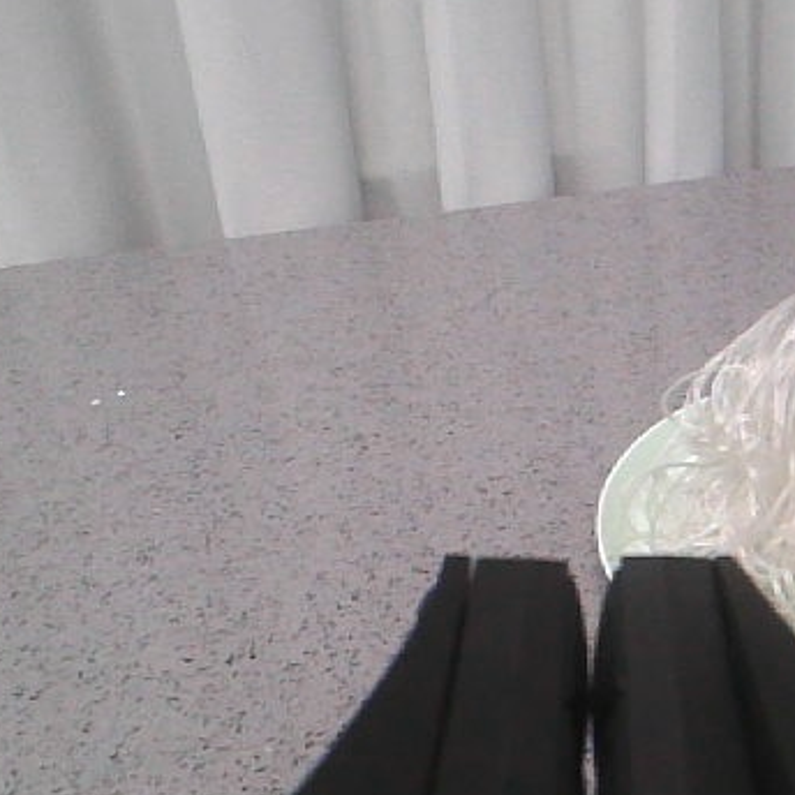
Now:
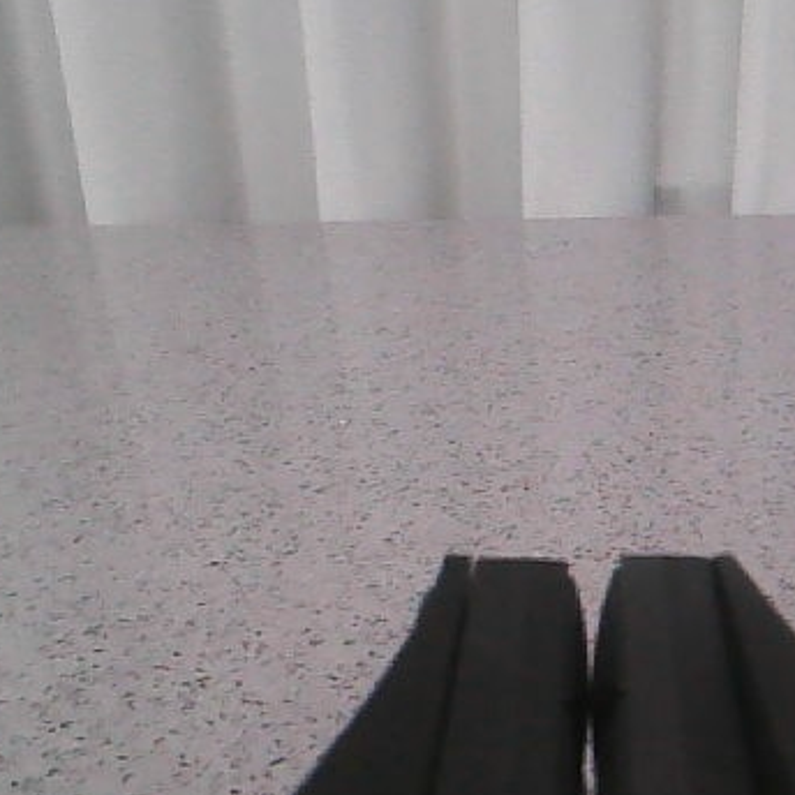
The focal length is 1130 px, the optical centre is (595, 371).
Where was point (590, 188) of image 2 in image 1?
[296, 191]
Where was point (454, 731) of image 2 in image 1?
on the gripper
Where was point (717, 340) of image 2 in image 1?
[438, 386]
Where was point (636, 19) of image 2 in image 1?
[317, 16]
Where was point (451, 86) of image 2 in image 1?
[127, 94]
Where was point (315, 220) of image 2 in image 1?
out of view
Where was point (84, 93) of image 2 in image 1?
out of view
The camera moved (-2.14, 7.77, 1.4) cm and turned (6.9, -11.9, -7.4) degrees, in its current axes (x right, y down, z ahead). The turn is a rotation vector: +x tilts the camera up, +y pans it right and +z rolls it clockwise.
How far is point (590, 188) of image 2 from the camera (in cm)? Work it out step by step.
Match in image 1: (296, 191)
Lens distortion: small
Without the rotation = (296, 191) rotated by (-6.9, 11.9, 7.4) degrees = (555, 311)
Parallax in y = 311 - 188 = 123 px
Pixels from centre = 311 - 371 = -60 px
Depth = (focal length * move down - pixels from centre * move ahead) / parallax = (1130 * 7.77 - (-60) * 1.4) / 123 = (8780.1 - (-84)) / 123 = 8864.1 / 123 = 72.1 cm
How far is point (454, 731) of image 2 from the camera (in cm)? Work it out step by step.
Match in image 1: it moves with the camera, so can't triangulate
Estimated depth ~ 8.6 cm
